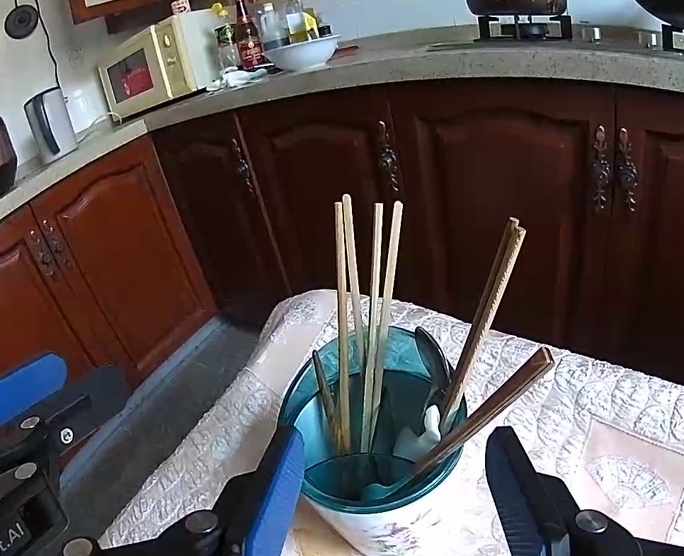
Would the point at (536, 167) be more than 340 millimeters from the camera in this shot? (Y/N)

Y

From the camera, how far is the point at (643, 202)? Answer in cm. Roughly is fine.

59 centimeters

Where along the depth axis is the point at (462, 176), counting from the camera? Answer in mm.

771 millimeters

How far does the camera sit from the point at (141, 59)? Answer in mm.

1271 millimeters

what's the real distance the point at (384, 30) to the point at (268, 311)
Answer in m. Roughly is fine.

0.96 meters

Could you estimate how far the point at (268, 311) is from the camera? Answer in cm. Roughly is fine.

136 centimeters

